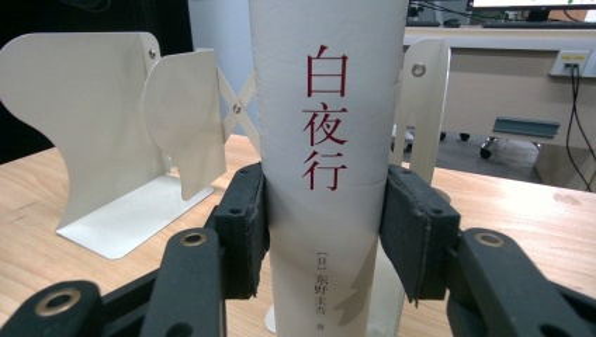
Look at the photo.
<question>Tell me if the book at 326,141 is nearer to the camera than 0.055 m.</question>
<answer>No.</answer>
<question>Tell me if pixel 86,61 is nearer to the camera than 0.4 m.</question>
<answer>Yes.</answer>
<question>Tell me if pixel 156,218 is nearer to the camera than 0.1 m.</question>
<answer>No.</answer>
